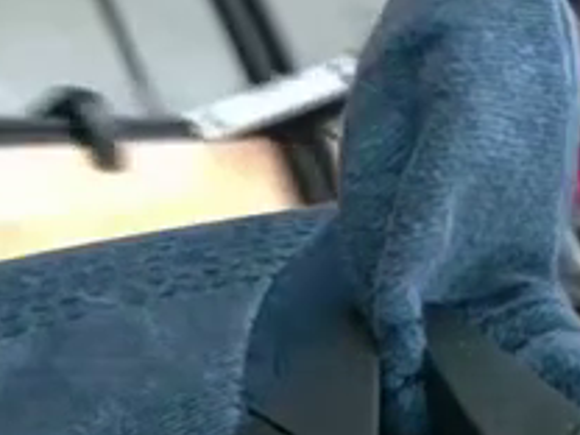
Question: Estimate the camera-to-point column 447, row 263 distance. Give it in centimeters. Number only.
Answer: 10.4

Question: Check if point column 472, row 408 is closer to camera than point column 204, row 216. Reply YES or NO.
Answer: YES.

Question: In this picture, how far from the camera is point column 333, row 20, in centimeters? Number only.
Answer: 329.5

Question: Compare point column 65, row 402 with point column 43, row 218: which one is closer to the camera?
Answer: point column 65, row 402

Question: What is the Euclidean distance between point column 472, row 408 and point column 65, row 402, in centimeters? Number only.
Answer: 5.8

